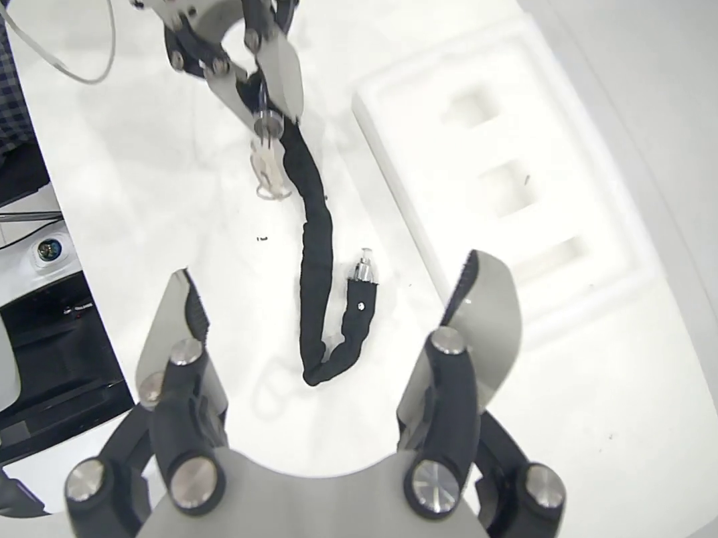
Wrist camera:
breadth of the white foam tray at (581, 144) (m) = 0.23
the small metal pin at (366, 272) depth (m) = 0.35
